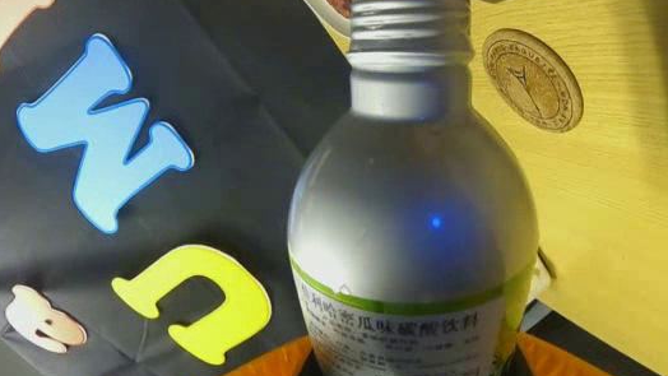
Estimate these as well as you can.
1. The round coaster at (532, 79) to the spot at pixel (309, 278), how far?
approximately 0.257 m
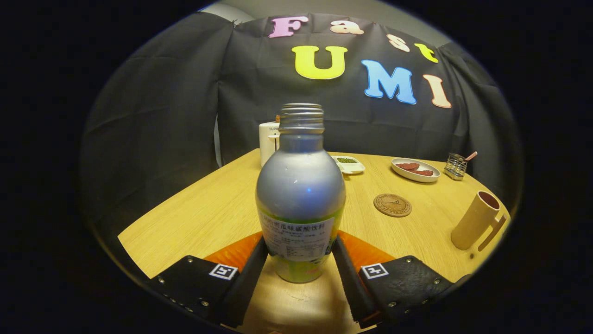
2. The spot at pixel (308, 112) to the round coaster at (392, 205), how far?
approximately 0.306 m
